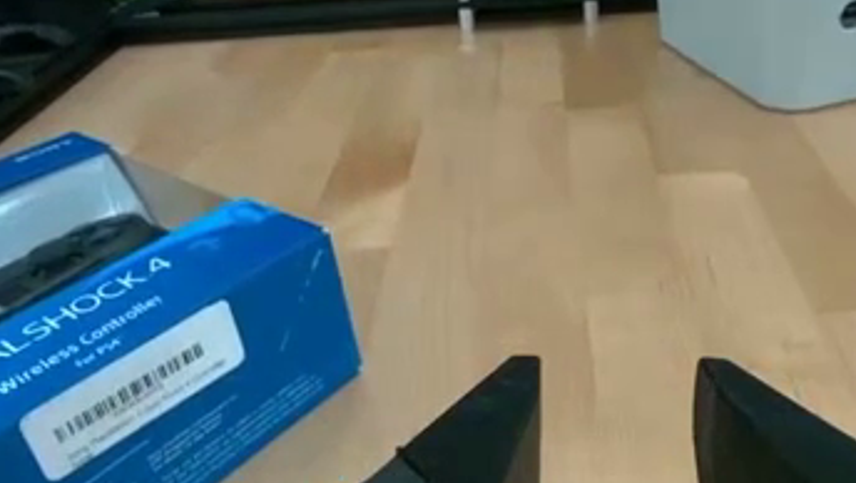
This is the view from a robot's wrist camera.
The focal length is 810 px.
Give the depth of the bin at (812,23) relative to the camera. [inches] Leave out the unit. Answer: 18.4
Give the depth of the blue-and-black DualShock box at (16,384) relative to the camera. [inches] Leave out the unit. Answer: 8.9
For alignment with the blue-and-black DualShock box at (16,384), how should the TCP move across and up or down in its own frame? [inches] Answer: 6.3 left and 2.2 down
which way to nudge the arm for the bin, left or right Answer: right
